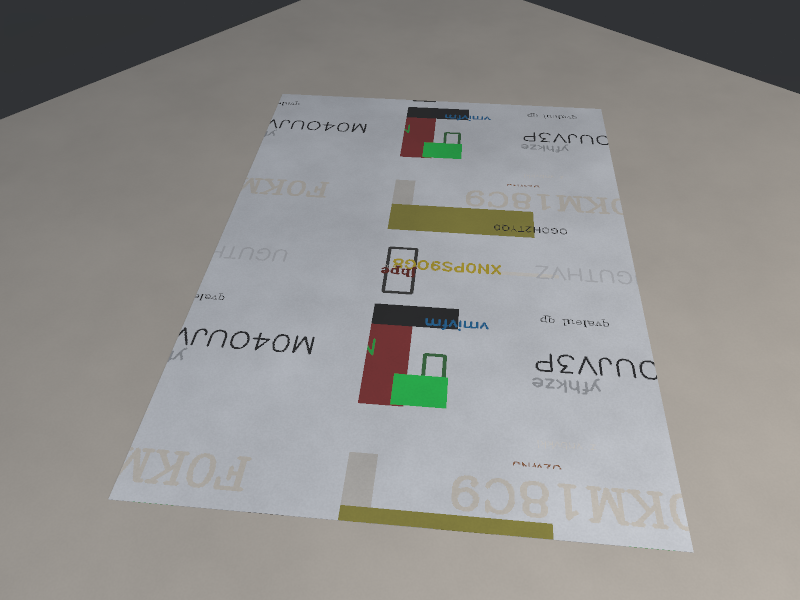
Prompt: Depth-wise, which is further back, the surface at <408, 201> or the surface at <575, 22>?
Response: The surface at <575, 22> is more distant.

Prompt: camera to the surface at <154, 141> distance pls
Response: The camera is 0.419m from the surface at <154, 141>.

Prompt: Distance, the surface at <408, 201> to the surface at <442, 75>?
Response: Roughly 0.145m.

